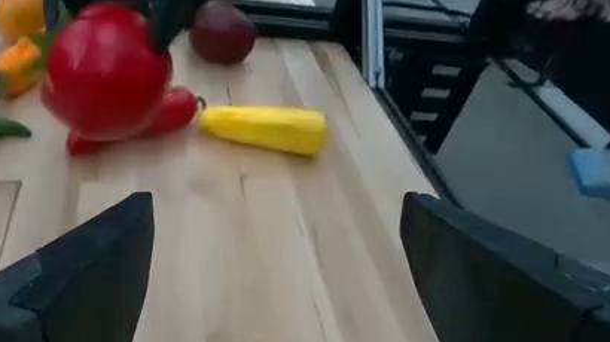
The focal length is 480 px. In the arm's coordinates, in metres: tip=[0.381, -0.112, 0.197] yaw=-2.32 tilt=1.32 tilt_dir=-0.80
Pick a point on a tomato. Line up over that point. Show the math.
Tomato: pixel (107, 78)
Going straight down, the gripper lands: below the image
Gap right in the image ≈ -0.062 m
Gap up in the image ≈ 0.110 m
Image right, in the arm's axes = (cos(yaw), sin(yaw)) = (cos(-2.32), sin(-2.32)) = (-0.681, -0.732)
Image up, in the arm's axes = (-sin(yaw), cos(yaw)) = (0.732, -0.681)
Move = gap right * image right + gap up * image up = -0.062 * (-0.681, -0.732) + 0.110 * (0.732, -0.681) = (0.123, -0.030) m
Target = tip + move = (0.381, -0.112) + (0.123, -0.030) = (0.504, -0.142) m
Length of the move = sqrt(0.123^2 + (-0.030)^2) = 0.127 m
Lined up already (within 0.02 m)? 0.127 >= 0.02, so no
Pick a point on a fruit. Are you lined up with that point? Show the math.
Fruit: pixel (223, 33)
Going straight down, the gripper lands: below the image
Gap right in the image ≈ 0.002 m
Gap up in the image ≈ 0.420 m
Image right, in the arm's axes = (cos(yaw), sin(yaw)) = (cos(-2.32), sin(-2.32)) = (-0.681, -0.732)
Image up, in the arm's axes = (-sin(yaw), cos(yaw)) = (0.732, -0.681)
Move = gap right * image right + gap up * image up = 0.002 * (-0.681, -0.732) + 0.420 * (0.732, -0.681) = (0.306, -0.287) m
Target = tip + move = (0.381, -0.112) + (0.306, -0.287) = (0.687, -0.399) m
Length of the move = sqrt(0.306^2 + (-0.287)^2) = 0.420 m
Lined up (within 0.02 m)? 0.420 >= 0.02, so no
